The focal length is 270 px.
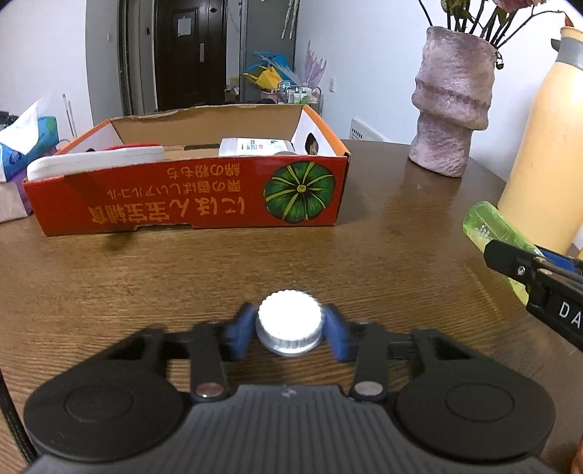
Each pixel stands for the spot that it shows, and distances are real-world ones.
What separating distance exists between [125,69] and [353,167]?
3.645m

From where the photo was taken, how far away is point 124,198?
8.06 inches

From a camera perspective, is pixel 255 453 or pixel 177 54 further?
pixel 177 54

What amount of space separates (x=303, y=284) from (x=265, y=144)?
7.08 inches

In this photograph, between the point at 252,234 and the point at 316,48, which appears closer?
the point at 252,234

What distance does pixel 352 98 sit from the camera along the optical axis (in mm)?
1278

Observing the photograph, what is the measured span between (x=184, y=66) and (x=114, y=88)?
164.6 centimetres

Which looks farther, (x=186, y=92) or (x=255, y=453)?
(x=186, y=92)

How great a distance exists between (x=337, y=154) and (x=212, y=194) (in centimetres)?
11.2

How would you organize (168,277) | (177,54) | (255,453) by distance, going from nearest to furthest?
(255,453), (168,277), (177,54)

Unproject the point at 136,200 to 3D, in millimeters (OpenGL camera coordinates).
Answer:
(-134, 37, -209)

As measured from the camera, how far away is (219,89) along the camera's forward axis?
3.847m

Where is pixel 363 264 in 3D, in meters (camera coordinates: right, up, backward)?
(0.060, -0.017, -0.217)

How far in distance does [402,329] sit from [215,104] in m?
4.674

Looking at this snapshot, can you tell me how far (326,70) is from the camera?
1565mm

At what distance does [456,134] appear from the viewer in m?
0.346

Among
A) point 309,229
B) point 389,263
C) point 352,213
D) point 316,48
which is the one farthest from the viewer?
point 316,48

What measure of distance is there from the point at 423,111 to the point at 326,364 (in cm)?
41.0

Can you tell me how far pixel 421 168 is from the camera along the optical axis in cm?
40.2

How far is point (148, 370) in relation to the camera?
0.061 m

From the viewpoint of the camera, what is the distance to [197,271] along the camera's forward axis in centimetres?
20.0

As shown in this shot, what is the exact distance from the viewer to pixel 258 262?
8.35 inches

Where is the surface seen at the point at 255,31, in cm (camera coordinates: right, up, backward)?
(-34.7, 209.4, -208.3)
